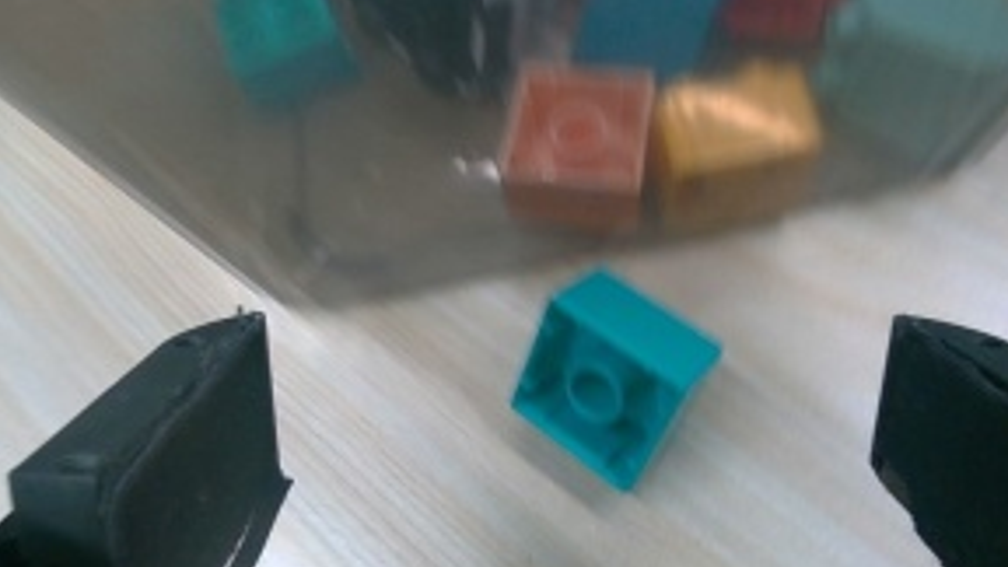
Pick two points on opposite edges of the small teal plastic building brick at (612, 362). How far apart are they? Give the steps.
True span ≈ 3.5 cm
Edge pixels: (560, 441), (653, 301)
Apparent span = √((653 − 560)² + (441 − 301)²) = 168 px
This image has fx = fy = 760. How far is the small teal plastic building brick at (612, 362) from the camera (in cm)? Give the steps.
Distance from the camera = focal length × true span ÷ apparent span = 760 × 3.5 ÷ 168 = 15.8 cm
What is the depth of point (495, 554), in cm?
16.4
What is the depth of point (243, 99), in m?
0.114
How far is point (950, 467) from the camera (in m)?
0.083
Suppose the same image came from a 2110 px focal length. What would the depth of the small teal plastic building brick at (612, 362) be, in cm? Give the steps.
Distance from the camera = focal length × true span ÷ apparent span = 2110 × 3.5 ÷ 168 = 44.0 cm
